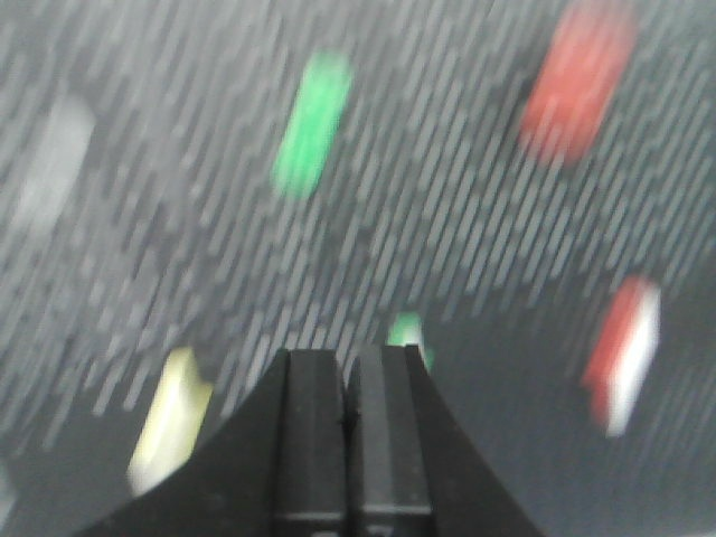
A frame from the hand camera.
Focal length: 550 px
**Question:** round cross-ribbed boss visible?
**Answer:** no

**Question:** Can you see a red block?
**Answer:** yes

